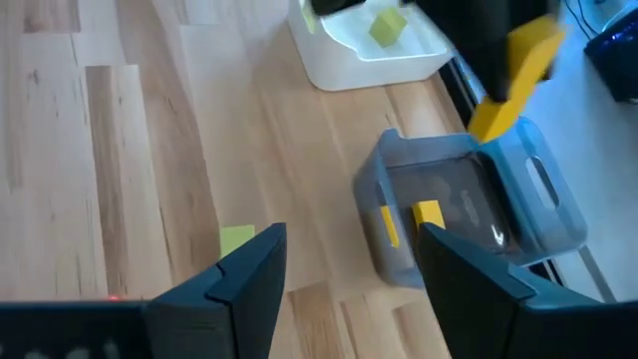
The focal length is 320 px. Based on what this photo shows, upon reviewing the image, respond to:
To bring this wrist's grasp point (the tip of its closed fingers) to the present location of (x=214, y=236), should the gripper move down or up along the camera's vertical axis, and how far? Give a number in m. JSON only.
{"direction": "down", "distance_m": 0.031}

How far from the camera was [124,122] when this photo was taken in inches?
11.65

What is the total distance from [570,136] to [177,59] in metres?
2.24

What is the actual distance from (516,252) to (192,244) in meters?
0.35

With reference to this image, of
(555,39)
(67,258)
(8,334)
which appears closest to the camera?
(8,334)

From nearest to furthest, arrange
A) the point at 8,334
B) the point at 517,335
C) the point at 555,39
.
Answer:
the point at 8,334 < the point at 517,335 < the point at 555,39

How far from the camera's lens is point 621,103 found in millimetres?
2180

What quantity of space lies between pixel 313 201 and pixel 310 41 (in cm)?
17.0

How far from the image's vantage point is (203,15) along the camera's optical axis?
0.37 metres

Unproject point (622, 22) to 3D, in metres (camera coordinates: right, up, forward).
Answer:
(1.964, 1.040, 2.115)

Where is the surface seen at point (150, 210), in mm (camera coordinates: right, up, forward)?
(-150, -26, 276)

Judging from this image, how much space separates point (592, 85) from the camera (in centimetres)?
216.2

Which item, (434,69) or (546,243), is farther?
(434,69)

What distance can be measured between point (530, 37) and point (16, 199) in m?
0.39

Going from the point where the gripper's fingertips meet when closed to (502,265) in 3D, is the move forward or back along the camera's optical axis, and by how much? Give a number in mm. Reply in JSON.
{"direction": "back", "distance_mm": 34}

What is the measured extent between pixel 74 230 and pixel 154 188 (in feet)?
0.21

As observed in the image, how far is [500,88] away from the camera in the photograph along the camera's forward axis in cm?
22.2

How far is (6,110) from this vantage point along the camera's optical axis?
0.27 metres

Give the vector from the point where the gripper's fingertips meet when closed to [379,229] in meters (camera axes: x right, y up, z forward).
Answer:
(0.039, -0.026, 0.182)

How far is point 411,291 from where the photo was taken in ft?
1.05

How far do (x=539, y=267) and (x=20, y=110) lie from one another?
54.3 cm

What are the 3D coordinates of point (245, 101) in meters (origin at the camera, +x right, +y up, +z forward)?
(-0.083, 0.084, 0.342)

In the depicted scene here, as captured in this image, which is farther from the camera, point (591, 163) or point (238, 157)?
point (591, 163)

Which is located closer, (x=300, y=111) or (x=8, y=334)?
(x=8, y=334)

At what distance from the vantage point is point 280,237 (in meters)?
0.09

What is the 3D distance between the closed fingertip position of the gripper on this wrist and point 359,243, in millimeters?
220

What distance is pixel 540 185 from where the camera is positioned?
0.34 meters
